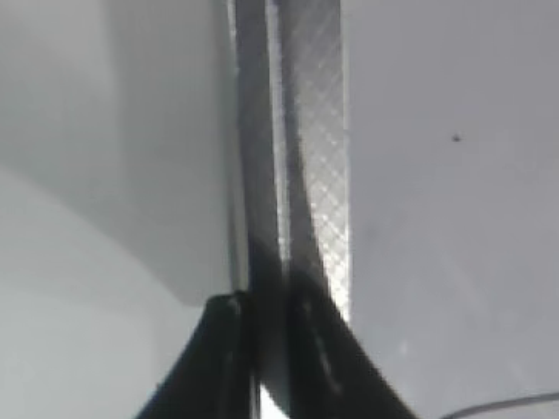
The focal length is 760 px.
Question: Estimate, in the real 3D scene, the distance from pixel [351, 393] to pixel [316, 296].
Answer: 0.03 m

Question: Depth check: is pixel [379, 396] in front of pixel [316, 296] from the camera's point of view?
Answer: yes

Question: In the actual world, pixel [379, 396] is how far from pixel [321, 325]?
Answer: 0.02 m

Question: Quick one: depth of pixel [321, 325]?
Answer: 0.10 m

